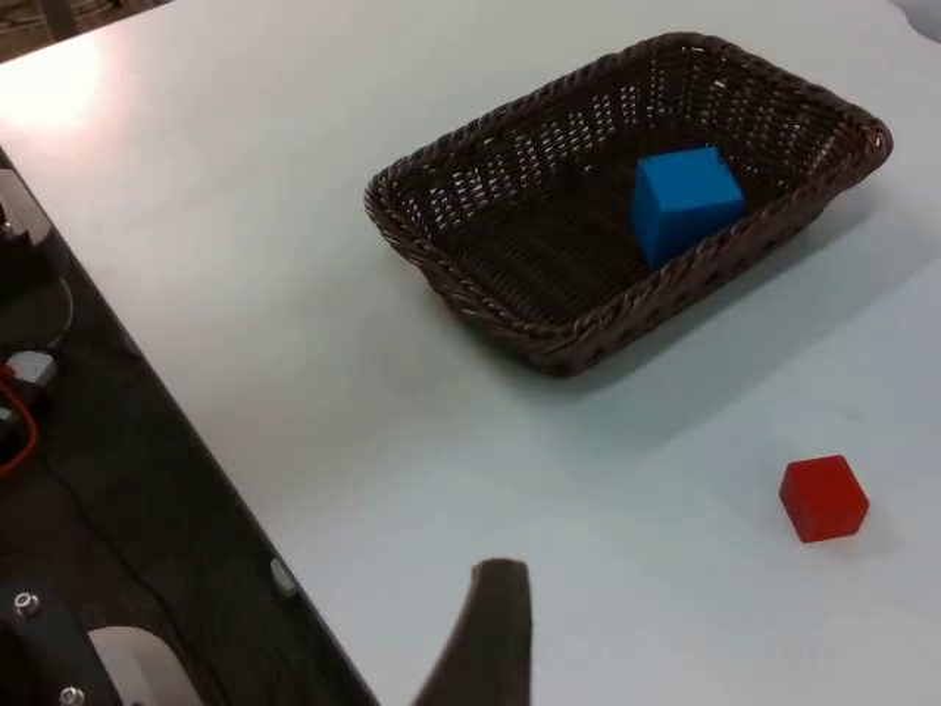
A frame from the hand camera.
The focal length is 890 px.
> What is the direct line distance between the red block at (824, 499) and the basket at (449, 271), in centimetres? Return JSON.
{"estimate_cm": 22.4}
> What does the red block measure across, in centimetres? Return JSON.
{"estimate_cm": 3.9}
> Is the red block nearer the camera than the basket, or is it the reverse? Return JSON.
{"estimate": "red block"}
